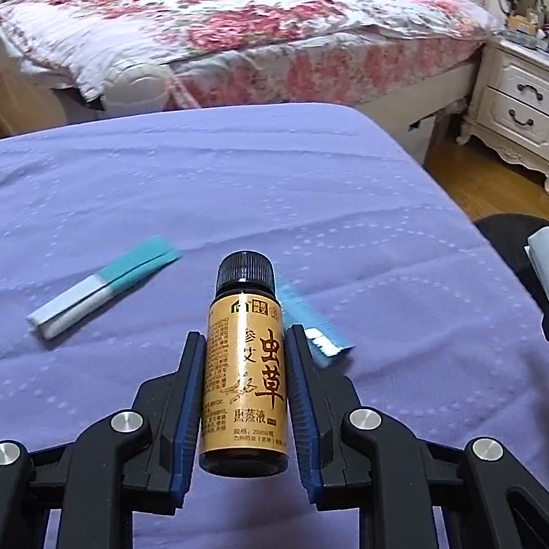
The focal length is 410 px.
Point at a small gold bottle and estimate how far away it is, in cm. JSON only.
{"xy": [244, 398], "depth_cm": 9.6}
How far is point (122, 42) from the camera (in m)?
0.56
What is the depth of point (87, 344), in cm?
19.1
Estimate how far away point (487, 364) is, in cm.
18.0
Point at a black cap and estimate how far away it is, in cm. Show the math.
Pixel: (247, 268)
Endpoints: (218, 272), (273, 273)
Size in the image = sqrt((273 - 218)^2 + (273 - 272)^2) = 55 px
Real size: about 1.8 cm
Depth = focal length * real size / size in the image = 410 * 1.8 / 55 = 13.4 cm
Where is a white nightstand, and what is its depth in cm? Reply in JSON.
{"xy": [528, 104], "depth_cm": 134.0}
